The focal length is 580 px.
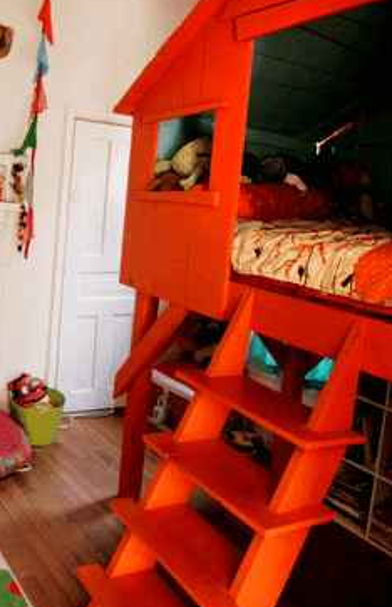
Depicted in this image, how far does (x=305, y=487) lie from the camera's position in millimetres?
1694

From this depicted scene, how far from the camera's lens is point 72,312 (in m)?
3.83

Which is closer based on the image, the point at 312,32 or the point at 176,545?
the point at 176,545

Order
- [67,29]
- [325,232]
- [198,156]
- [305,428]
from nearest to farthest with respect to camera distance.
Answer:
1. [305,428]
2. [325,232]
3. [198,156]
4. [67,29]

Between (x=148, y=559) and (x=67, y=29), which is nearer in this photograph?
(x=148, y=559)

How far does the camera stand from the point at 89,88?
3651 millimetres

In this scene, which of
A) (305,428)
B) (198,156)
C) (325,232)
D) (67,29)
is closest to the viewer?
(305,428)

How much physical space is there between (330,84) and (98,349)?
7.32ft

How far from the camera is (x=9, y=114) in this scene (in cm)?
337

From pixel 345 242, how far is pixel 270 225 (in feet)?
1.76

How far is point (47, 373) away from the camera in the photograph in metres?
3.83

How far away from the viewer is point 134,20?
376 cm

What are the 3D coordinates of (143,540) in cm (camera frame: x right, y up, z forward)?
(-17, -75, 184)

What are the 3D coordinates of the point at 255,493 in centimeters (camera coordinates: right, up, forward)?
(17, -56, 175)

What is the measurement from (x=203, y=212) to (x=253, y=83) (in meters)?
0.91

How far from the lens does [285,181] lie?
269 centimetres

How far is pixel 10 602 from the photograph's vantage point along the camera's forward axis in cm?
212

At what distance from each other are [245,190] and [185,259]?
0.37m

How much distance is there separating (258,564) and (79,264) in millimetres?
2585

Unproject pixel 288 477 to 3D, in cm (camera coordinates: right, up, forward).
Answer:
(25, -48, 165)

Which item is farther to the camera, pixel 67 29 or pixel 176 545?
pixel 67 29

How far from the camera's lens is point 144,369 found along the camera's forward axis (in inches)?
114

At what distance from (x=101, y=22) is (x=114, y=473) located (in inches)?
109
